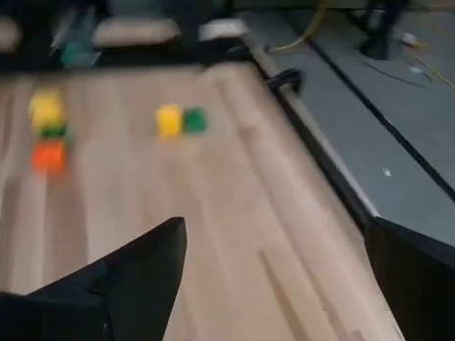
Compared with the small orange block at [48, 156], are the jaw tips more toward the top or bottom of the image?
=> Bottom
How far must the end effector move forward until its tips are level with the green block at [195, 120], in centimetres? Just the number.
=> 38.6
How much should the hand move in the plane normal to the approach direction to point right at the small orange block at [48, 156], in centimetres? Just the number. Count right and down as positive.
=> -26.7, 6.2
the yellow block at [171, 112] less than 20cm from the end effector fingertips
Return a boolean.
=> False
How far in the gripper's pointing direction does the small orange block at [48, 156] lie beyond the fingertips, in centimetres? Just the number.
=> 28.3
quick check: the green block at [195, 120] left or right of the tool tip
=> left
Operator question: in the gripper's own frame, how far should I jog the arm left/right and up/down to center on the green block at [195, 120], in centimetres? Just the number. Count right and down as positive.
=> -9.5, 3.6
